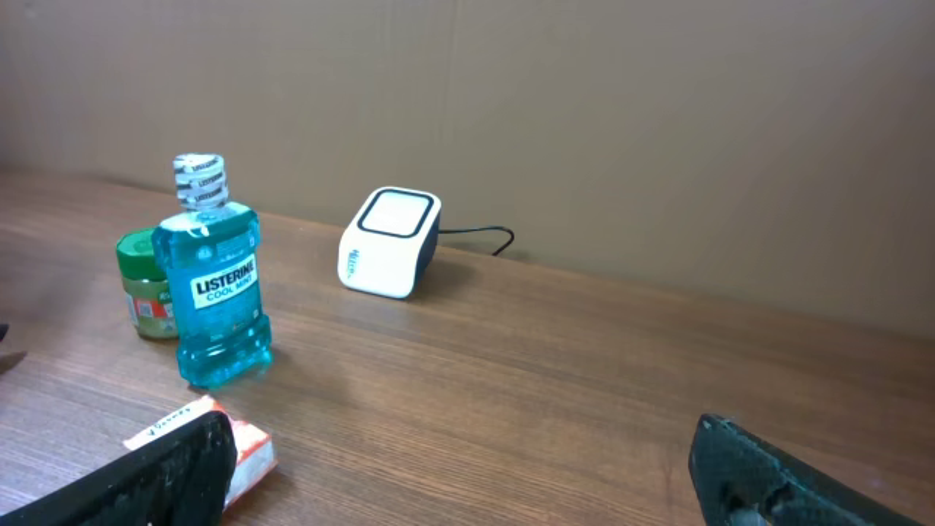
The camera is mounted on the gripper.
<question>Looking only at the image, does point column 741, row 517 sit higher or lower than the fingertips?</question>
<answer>lower</answer>
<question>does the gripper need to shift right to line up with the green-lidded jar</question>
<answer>no</answer>
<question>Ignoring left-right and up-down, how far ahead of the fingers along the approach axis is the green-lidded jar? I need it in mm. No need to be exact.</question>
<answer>approx. 270mm</answer>
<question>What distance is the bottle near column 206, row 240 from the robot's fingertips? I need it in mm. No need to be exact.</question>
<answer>approx. 293mm</answer>
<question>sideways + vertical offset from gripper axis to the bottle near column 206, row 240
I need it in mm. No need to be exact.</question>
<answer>left 178mm, then down 50mm</answer>
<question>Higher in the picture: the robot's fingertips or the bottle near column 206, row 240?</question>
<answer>the bottle near column 206, row 240</answer>
